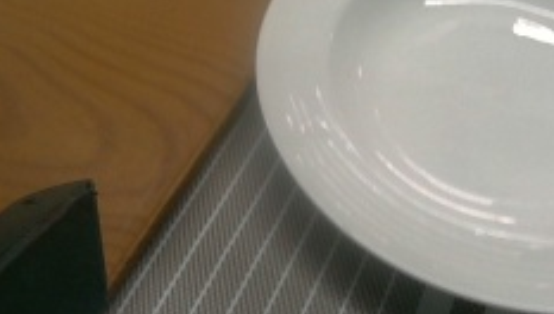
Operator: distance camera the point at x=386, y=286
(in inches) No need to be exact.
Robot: Approx. 8 inches.
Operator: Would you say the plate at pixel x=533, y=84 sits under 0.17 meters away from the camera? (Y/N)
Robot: N.
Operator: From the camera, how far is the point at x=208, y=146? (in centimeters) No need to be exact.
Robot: Approx. 23 centimeters.
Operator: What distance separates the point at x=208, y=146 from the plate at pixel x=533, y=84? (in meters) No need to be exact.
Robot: Approx. 0.15 meters.
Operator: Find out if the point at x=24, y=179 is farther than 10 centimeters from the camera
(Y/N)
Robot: Y.
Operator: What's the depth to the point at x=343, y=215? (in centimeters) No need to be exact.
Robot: Approx. 18 centimeters.
